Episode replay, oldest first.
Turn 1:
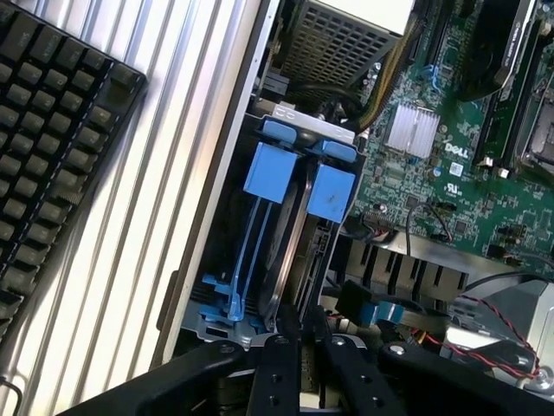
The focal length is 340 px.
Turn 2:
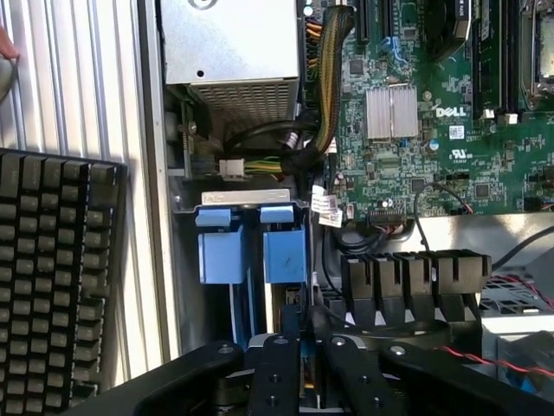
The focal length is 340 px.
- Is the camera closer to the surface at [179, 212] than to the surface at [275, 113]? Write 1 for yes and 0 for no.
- 1
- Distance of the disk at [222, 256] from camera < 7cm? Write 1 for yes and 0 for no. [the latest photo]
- 0
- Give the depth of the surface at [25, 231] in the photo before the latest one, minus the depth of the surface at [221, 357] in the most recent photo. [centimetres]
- 17.6cm.
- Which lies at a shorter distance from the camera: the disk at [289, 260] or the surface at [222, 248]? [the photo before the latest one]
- The disk at [289, 260].
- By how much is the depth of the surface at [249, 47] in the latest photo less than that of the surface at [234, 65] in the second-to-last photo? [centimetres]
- 16.8cm.
